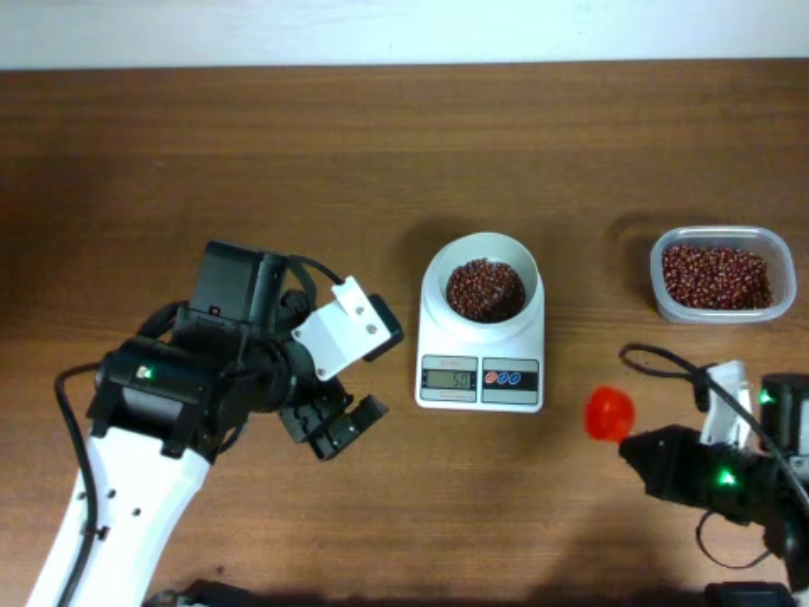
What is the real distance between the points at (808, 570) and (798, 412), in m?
0.112
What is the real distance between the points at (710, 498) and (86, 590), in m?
0.481
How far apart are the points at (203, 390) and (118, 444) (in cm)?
5.6
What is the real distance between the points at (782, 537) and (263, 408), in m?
0.383
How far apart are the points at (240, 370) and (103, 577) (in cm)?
14.7
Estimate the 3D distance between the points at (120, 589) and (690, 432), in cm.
46.1
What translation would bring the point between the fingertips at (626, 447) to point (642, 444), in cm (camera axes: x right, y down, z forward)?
1.0, -0.8, -2.5
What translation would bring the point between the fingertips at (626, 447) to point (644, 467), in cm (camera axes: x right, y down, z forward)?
0.7, 1.2, -3.9
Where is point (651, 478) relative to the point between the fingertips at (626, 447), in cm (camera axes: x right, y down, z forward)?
-0.1, 1.0, -9.0
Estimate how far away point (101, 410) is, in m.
0.460
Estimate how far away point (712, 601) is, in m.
0.705
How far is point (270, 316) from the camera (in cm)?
55.6
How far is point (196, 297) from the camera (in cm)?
52.4
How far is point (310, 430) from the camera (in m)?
0.625
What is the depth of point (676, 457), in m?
0.653
